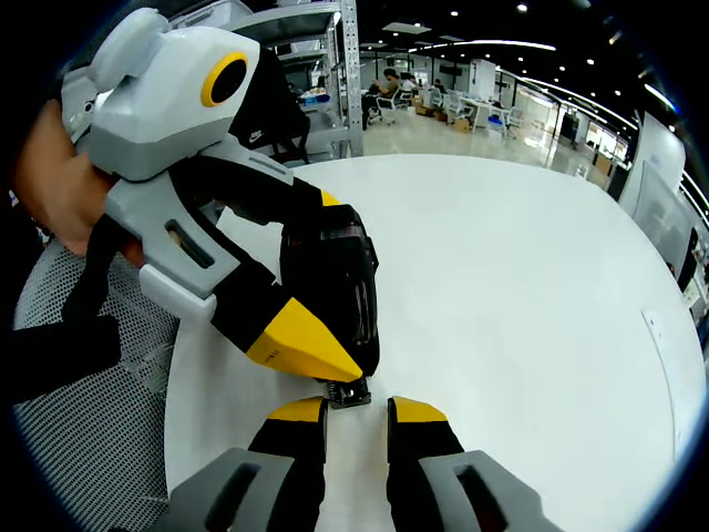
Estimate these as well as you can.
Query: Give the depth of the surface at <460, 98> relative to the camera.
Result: 2.756 metres.
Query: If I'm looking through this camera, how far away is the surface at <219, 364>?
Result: 0.158 metres.
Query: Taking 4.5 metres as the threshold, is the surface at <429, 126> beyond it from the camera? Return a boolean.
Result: False
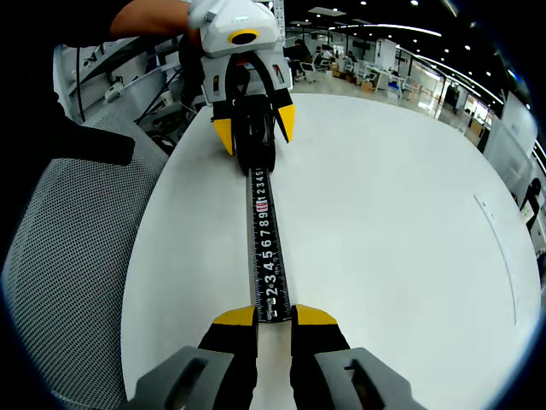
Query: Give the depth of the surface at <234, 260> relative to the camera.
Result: 0.154 metres.
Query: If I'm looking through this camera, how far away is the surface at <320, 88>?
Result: 2.677 metres.
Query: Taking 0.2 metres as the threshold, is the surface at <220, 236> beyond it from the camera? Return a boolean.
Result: False
